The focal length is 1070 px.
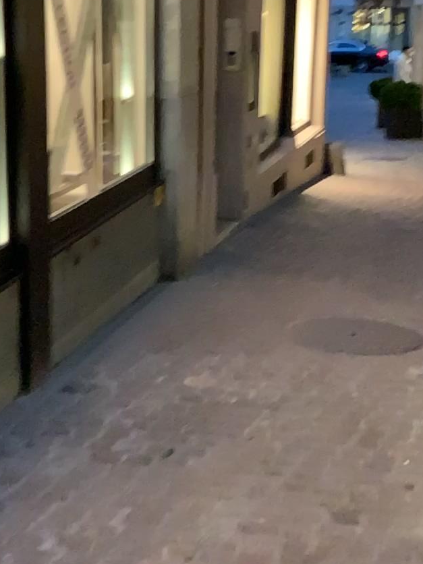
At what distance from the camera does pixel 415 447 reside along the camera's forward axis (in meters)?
3.76

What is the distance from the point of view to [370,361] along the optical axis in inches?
185

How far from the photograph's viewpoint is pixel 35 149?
4087mm

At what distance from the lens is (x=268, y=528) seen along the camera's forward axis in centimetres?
311

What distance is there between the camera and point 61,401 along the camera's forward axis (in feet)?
13.6

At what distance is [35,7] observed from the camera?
13.4 feet

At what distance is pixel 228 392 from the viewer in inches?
169
